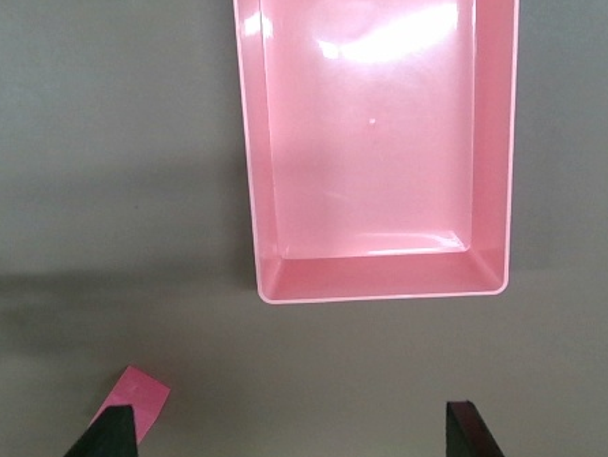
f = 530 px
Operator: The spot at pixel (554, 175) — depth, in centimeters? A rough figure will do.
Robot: 56
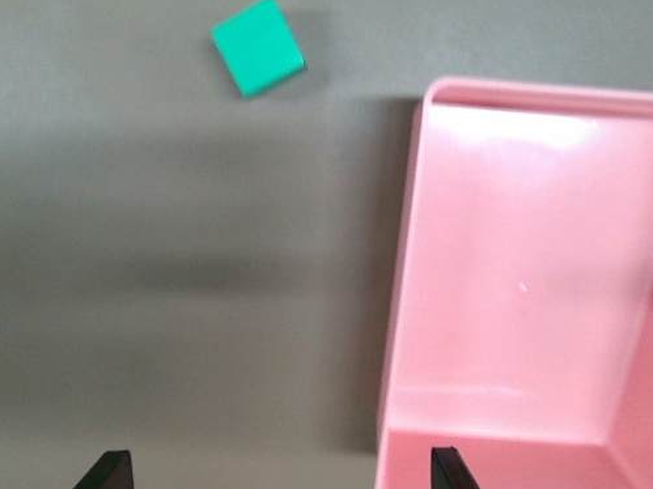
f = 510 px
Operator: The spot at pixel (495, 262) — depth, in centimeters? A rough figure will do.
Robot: 43
